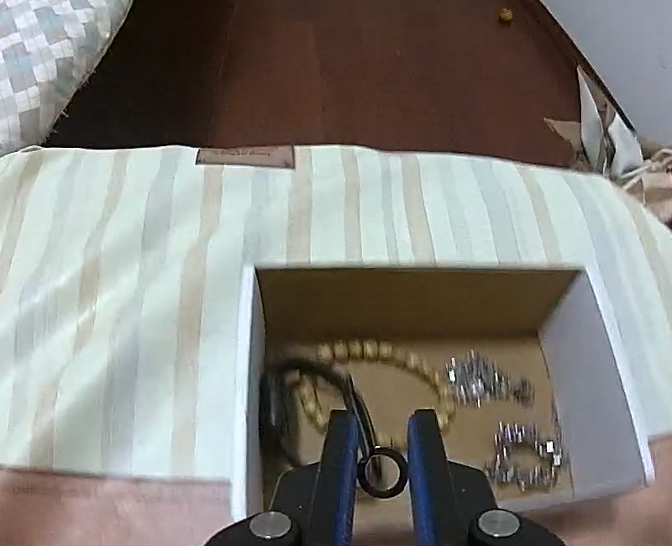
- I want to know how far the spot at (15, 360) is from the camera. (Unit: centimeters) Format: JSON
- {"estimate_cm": 27.0}
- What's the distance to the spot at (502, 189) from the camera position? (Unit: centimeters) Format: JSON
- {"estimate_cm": 37.6}
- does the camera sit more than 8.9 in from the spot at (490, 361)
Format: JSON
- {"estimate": true}
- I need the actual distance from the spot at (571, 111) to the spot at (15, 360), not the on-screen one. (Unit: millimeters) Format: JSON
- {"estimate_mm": 1351}
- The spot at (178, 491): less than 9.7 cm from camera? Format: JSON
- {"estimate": false}
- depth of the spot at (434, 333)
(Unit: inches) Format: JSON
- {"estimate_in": 11.7}
